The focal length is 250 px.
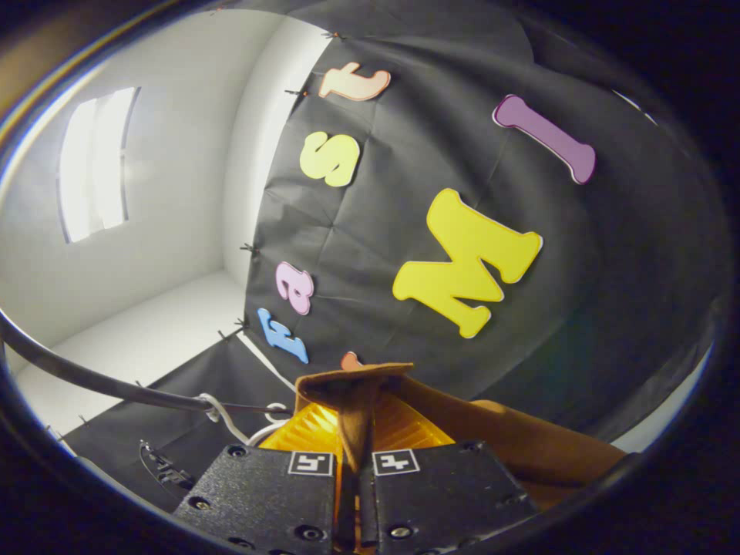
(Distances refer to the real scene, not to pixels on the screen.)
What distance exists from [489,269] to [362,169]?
0.479m

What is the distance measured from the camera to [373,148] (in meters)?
0.632

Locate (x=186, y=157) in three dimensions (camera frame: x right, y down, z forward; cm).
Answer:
(-138.8, -107.7, 128.5)

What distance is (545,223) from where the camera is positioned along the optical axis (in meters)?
0.427

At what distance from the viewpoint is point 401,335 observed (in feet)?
2.279

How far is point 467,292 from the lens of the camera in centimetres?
56.8

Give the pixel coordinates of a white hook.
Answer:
(220,412)

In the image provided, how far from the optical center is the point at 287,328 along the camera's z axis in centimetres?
104.1

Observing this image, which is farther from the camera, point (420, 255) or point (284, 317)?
point (284, 317)

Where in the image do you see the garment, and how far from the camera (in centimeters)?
(359,401), 10.5 centimeters

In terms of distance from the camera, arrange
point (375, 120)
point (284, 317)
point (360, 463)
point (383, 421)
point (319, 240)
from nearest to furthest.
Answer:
point (360, 463)
point (383, 421)
point (375, 120)
point (319, 240)
point (284, 317)

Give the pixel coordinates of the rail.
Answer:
(89, 378)

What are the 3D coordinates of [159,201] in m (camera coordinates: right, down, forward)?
(-1.574, -0.676, 1.267)

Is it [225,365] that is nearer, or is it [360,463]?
[360,463]

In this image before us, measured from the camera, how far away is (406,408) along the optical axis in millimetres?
101

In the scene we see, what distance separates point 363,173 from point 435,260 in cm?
36.4

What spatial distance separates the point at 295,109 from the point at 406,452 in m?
1.140

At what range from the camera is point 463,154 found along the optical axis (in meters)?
0.485

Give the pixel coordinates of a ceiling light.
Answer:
(93, 162)

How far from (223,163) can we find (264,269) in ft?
4.684

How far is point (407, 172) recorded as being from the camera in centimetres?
59.5
